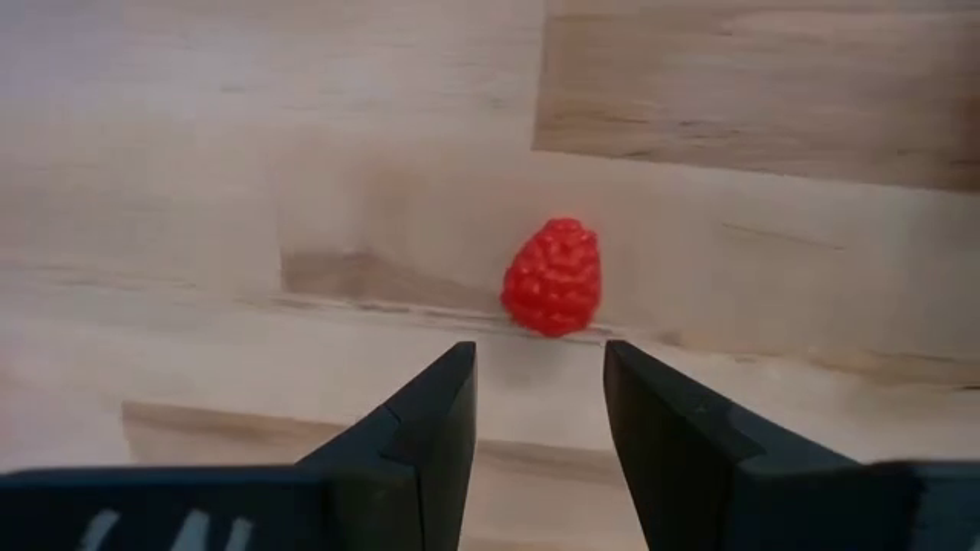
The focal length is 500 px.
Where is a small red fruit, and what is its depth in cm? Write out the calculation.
Position in the image: (553, 280)
Edge pixels: (550, 221), (550, 335)
Size in the image = 335 − 221 = 114 px
Physical size ≈ 2.7 cm
Depth = focal length × physical size ÷ size in the image = 500 × 2.7 ÷ 114 = 11.8 cm
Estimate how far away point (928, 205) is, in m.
0.12
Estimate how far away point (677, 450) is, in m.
0.07
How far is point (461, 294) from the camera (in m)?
0.14
